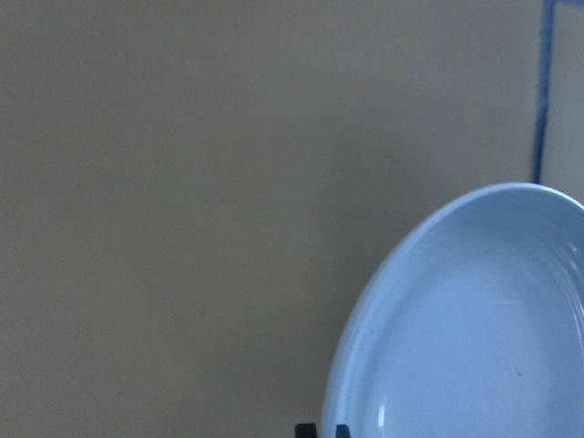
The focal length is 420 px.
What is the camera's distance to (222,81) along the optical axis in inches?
8.10

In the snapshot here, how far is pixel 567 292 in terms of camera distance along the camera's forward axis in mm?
222

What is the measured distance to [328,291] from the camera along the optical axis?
0.219 metres

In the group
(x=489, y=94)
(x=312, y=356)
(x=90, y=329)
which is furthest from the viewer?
(x=489, y=94)

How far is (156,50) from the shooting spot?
199 mm

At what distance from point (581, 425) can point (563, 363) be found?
33 millimetres

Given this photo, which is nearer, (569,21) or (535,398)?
(535,398)

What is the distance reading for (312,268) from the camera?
0.217m

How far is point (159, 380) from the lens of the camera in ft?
0.649

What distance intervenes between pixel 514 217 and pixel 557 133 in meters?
0.093

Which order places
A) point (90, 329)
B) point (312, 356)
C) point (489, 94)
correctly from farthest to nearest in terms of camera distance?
point (489, 94)
point (312, 356)
point (90, 329)

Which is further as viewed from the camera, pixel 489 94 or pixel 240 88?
pixel 489 94

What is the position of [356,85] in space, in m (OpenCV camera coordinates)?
(0.033, -0.071, 0.222)

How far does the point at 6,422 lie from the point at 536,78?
326 mm

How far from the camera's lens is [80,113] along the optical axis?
0.626 ft

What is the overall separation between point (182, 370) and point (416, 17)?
21.9 centimetres

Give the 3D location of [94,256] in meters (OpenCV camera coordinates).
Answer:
(-0.089, 0.016, 0.191)

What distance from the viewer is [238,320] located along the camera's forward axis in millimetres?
207

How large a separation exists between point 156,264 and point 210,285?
27 millimetres

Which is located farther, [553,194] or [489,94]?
[489,94]

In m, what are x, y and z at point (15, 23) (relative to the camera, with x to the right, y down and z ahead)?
(-0.122, -0.087, 0.185)

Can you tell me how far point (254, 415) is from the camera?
0.209 meters

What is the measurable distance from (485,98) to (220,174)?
15.7 cm
